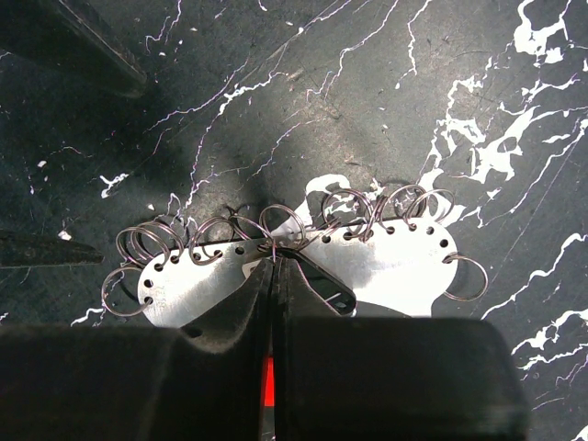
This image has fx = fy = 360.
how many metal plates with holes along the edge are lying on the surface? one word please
one
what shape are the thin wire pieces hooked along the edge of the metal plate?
round rings
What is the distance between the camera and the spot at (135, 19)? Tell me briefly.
The camera is 0.148 m from the spot at (135, 19).
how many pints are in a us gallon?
8 pints
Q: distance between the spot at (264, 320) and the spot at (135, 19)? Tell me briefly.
Approximately 0.133 m.
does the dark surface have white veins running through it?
yes, it does
